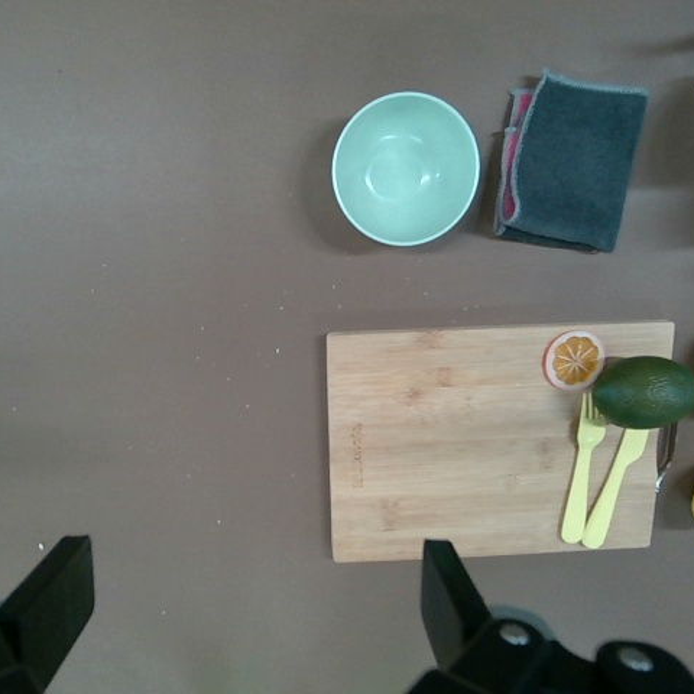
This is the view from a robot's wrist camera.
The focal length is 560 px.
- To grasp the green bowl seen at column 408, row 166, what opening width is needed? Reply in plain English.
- About 12.0 cm.
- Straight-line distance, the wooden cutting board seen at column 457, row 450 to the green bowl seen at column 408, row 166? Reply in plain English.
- Best guess: 27.2 cm.
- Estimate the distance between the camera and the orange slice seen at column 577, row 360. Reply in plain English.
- The orange slice seen at column 577, row 360 sits about 52.4 cm away.
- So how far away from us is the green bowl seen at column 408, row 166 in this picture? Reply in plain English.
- Maybe 48.9 cm.
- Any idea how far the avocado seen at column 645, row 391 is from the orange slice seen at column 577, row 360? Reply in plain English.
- Roughly 6.4 cm.
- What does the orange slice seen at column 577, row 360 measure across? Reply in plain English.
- Approximately 5.8 cm.
